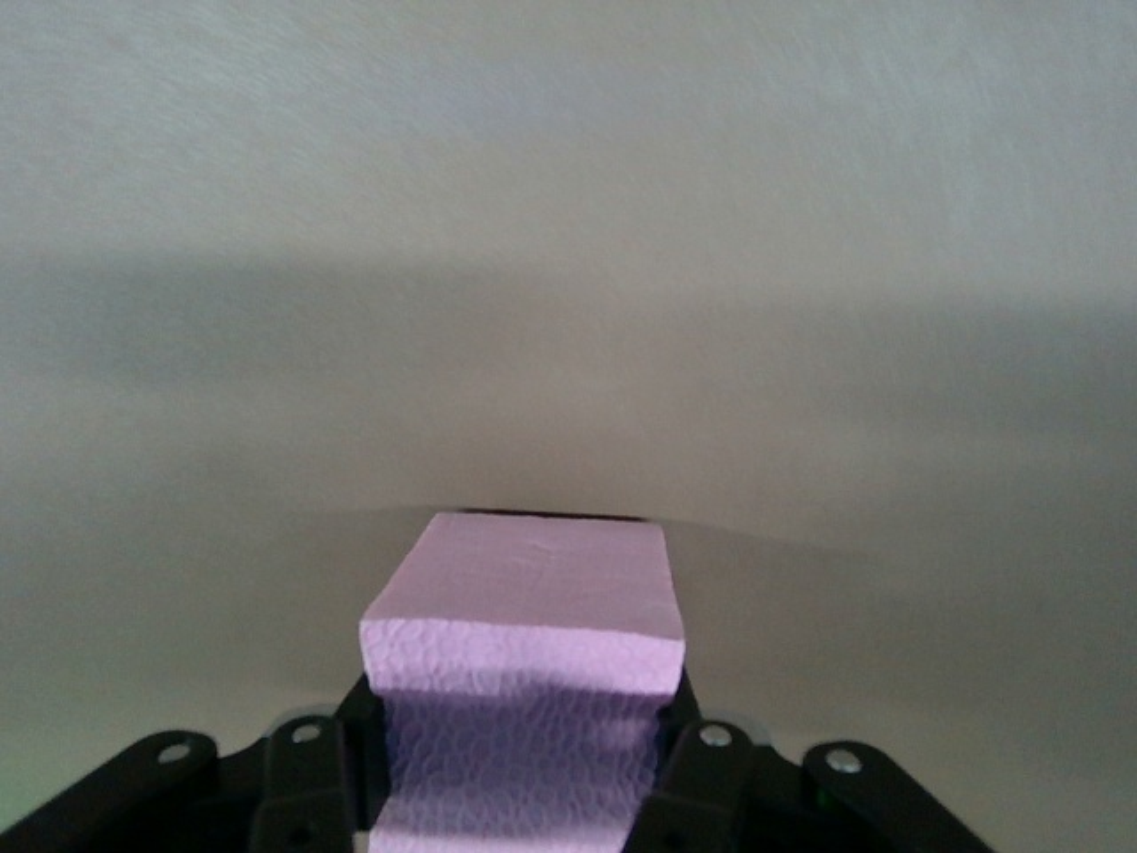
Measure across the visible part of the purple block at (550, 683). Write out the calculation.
Real size ≈ 5.7 cm
Endpoints: (370, 683), (677, 683)
Size in pixels = 677 − 370 = 307 px
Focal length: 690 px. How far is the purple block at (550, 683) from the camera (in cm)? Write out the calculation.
Distance from the camera = focal length × real size ÷ size in pixels = 690 × 5.7 ÷ 307 = 12.8 cm
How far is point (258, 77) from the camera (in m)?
0.157
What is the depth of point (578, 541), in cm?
16.8
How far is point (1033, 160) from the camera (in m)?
0.150
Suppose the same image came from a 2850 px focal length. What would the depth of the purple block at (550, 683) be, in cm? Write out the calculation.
Distance from the camera = focal length × real size ÷ size in pixels = 2850 × 5.7 ÷ 307 = 52.9 cm
